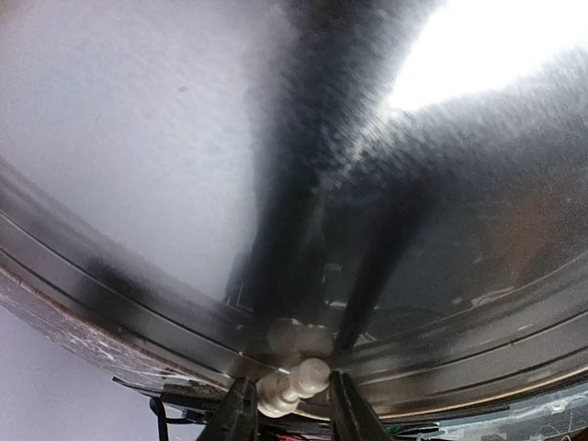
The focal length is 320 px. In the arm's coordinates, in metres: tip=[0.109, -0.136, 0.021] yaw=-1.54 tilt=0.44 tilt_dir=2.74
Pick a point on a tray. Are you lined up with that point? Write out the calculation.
Tray: pixel (138, 138)
Where the gripper would land: (294, 382)
Offset right in the picture ≈ -0.023 m
Offset up in the picture ≈ 0.084 m
Picture right, in the arm's axes = (cos(yaw), sin(yaw)) = (cos(-1.54), sin(-1.54)) = (0.031, -1.000)
Picture up, in the arm's axes = (-sin(yaw), cos(yaw)) = (1.000, 0.031)
Move = offset right × picture right + offset up × picture up = -0.023 × (0.031, -1.000) + 0.084 × (1.000, 0.031) = (0.083, 0.026) m
Goal = tip + move = (0.109, -0.136) + (0.083, 0.026) = (0.192, -0.110) m
Distance to move = √(0.083² + 0.026²) = 0.087 m
Lined up (within 0.02 m)? 0.087 ≥ 0.02, so no
